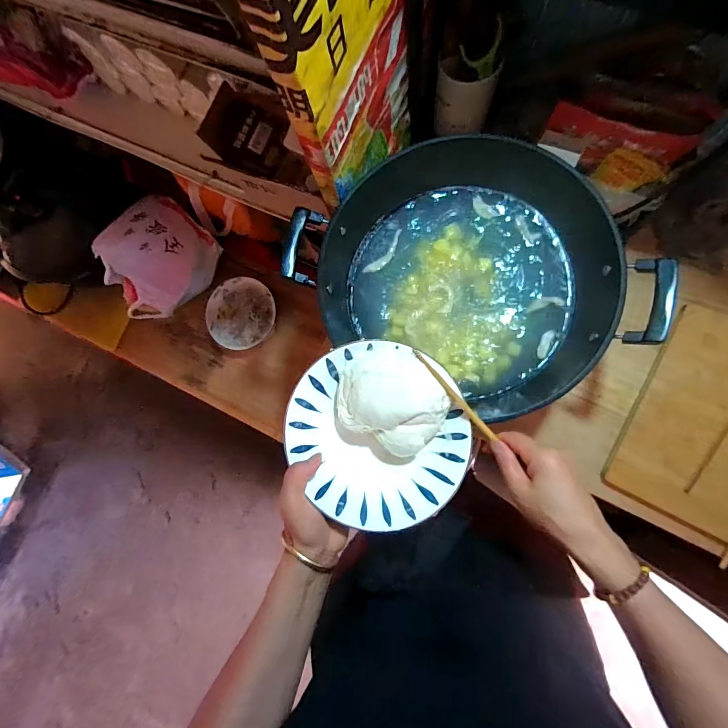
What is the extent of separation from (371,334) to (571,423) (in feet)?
1.213

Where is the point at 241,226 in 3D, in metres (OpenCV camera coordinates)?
(-0.307, -0.342, 0.936)

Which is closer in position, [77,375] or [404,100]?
[404,100]

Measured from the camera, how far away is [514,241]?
55.2 centimetres

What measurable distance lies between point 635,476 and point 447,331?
0.383 metres

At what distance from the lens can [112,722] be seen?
1.544 metres

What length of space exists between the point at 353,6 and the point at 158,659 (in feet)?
6.926

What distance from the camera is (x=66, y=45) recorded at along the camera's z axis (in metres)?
0.701

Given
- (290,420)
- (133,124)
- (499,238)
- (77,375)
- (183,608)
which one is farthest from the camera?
(77,375)

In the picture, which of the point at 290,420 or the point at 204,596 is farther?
the point at 204,596

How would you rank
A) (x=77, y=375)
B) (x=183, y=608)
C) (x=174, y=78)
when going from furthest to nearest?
(x=77, y=375) → (x=183, y=608) → (x=174, y=78)

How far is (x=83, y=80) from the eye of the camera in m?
0.755

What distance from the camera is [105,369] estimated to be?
5.356 feet

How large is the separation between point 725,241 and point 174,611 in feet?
6.756

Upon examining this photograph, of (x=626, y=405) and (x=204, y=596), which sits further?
(x=204, y=596)

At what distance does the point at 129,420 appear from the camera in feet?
5.414

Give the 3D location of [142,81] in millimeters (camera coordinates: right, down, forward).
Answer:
(-395, -505, 670)

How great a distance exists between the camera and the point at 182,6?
0.345 m

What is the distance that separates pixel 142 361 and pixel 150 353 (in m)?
0.032

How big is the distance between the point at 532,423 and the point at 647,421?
175 millimetres

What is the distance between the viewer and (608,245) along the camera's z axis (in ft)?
1.534

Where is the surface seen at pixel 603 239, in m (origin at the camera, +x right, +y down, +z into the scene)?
(0.304, -0.157, 0.476)

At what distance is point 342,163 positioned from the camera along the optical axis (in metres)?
0.465
